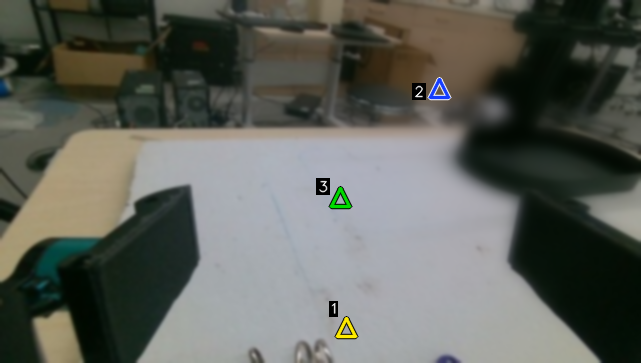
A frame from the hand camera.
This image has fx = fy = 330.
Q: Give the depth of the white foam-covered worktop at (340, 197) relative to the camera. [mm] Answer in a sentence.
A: The distance from the camera to the white foam-covered worktop at (340, 197) is 341 mm.
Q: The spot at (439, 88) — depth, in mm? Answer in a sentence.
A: The camera is separated from the spot at (439, 88) by 2838 mm.
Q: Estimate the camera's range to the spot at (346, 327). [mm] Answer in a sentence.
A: In camera coordinates, the spot at (346, 327) has a depth of 209 mm.
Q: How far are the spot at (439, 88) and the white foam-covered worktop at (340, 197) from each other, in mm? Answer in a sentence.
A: The distance separating the spot at (439, 88) and the white foam-covered worktop at (340, 197) is roughly 2819 mm.
